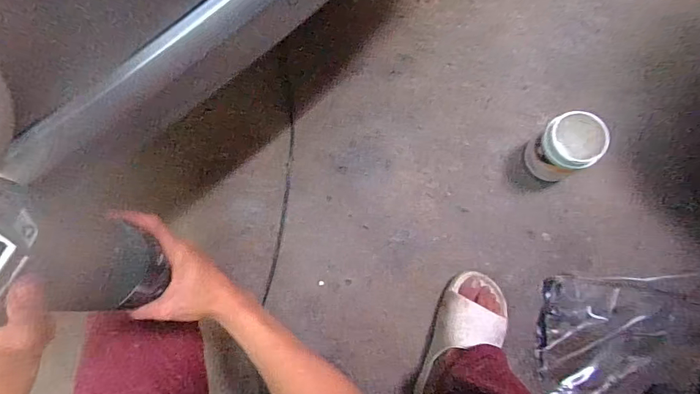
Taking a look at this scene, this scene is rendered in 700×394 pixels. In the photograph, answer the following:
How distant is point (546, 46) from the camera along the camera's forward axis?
0.828 m

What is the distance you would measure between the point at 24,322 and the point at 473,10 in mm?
905

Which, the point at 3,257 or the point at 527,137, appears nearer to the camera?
the point at 3,257

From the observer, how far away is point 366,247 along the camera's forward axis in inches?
30.86

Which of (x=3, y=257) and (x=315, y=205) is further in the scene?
(x=315, y=205)

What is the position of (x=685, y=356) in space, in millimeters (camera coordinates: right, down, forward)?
(463, 221, 565)

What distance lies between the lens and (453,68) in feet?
2.789

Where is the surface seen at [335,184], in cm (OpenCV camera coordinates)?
(-3.0, -2.5, 81.5)

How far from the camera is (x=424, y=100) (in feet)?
2.758

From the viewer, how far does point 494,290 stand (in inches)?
27.96

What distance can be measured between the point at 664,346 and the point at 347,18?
0.794m

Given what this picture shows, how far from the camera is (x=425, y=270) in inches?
29.99

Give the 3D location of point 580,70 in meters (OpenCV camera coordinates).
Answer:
(0.458, -0.251, 0.811)

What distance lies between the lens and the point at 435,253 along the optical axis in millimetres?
765

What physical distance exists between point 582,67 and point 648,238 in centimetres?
35.7

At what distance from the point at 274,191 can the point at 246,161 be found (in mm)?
81

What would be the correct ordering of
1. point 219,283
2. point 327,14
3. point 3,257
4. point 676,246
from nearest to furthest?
point 3,257, point 219,283, point 676,246, point 327,14

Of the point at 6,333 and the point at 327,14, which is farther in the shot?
the point at 327,14

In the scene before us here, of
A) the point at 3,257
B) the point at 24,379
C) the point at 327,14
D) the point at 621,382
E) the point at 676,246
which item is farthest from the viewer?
the point at 327,14

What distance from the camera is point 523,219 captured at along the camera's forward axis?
2.475ft

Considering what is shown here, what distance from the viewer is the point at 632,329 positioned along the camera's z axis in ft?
2.124

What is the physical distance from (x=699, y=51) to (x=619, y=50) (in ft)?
0.462

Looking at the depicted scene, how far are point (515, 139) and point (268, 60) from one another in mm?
500
